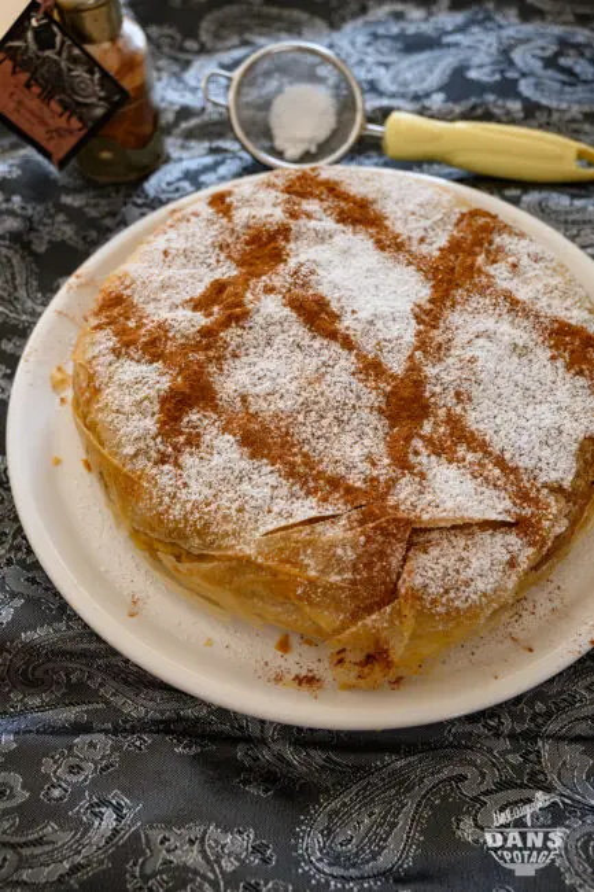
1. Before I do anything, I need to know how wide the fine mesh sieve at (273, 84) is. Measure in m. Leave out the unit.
0.067
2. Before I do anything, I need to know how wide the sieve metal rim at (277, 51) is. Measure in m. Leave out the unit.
0.068
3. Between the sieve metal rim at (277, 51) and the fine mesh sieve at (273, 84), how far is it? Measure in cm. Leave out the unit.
1.7
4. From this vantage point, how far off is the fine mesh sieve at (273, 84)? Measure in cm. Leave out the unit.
68.4
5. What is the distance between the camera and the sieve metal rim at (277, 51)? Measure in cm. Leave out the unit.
68.1
